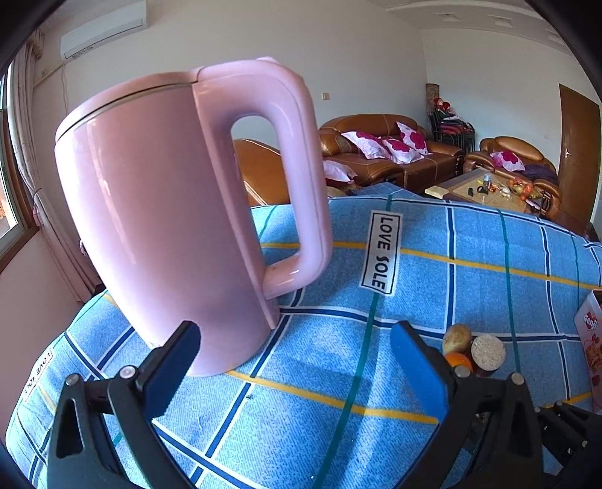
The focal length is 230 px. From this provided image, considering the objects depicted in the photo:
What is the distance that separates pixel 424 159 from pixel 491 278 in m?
2.481

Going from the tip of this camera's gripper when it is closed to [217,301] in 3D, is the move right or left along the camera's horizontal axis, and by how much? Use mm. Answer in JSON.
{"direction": "left", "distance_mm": 50}

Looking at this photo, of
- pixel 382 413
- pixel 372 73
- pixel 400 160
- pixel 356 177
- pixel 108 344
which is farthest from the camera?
pixel 372 73

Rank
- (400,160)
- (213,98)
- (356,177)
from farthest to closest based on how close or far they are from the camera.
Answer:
(400,160)
(356,177)
(213,98)

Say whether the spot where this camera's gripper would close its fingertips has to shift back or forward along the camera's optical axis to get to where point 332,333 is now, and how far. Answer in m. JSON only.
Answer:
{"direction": "forward", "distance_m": 0.051}

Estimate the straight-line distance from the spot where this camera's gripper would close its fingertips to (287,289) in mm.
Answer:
46

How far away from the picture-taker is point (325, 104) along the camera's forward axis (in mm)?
2094

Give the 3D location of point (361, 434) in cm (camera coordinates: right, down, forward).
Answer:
(4.5, 11.7, 11.5)

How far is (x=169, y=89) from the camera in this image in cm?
7.8

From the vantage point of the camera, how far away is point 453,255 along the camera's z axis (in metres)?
0.199

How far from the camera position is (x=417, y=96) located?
105.50 inches

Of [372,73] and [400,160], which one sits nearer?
[400,160]

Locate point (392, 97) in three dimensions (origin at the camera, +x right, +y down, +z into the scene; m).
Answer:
(1.397, -2.275, 2.467)

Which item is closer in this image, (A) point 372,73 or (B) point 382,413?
(B) point 382,413

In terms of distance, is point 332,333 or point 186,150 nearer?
point 186,150

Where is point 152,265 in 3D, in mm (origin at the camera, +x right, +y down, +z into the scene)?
(-79, 5, 112)

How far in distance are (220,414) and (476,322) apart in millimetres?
235

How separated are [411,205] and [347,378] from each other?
20.2cm

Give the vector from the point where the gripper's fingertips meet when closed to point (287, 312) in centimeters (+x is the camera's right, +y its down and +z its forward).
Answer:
(-0.6, 1.8, 8.7)

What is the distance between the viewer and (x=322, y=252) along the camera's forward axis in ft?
0.509

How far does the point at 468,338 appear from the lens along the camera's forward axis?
0.130 metres

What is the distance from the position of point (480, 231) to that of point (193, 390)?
330mm

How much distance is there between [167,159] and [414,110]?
403.9cm

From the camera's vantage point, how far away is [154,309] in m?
0.125

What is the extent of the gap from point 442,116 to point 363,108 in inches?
58.91

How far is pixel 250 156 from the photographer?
0.908 metres

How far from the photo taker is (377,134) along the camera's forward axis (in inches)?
85.96
